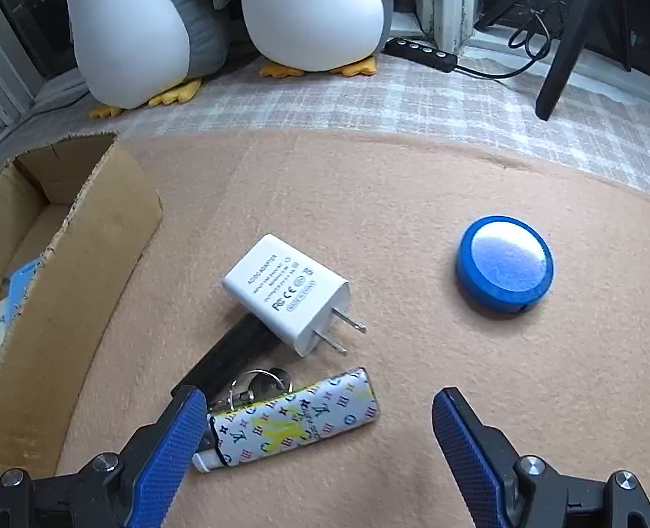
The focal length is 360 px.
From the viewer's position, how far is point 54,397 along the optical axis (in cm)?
13.2

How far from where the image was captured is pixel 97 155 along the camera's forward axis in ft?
0.60

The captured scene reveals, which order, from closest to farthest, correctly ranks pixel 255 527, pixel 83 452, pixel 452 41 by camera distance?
pixel 255 527 → pixel 83 452 → pixel 452 41

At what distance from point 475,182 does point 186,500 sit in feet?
0.74

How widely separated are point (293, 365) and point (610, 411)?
154 millimetres

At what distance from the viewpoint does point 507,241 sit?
15.6 centimetres

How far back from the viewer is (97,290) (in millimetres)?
161

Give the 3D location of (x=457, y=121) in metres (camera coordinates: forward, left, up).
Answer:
(0.228, -0.094, 0.103)

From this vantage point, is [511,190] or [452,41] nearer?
[511,190]

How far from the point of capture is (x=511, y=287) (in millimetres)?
144

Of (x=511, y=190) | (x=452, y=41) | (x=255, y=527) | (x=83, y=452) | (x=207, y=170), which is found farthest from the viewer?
(x=452, y=41)

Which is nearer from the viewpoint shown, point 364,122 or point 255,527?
point 255,527

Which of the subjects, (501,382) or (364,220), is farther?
(364,220)

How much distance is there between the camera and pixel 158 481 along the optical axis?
0.07 meters

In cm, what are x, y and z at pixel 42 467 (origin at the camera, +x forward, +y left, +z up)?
(11.9, 14.8, -10.2)

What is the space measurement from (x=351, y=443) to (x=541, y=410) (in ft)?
0.28

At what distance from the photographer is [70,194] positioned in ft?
0.74

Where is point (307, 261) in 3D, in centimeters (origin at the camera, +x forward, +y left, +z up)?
(15.3, 0.7, 0.1)

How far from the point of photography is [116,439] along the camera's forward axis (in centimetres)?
14.1

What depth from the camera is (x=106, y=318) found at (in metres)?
0.17

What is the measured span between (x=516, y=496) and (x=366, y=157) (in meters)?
0.20

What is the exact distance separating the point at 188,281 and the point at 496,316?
158 mm

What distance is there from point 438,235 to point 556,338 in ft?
0.26
